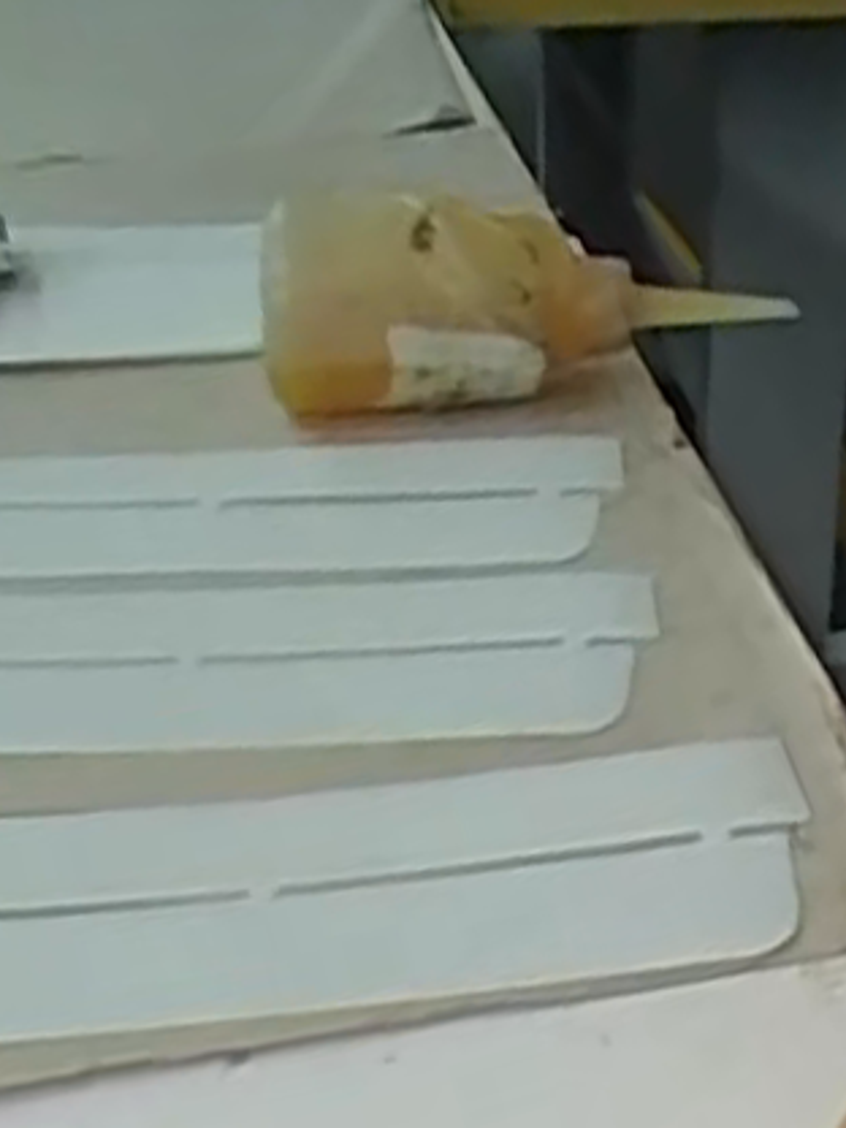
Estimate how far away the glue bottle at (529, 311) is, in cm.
57.4
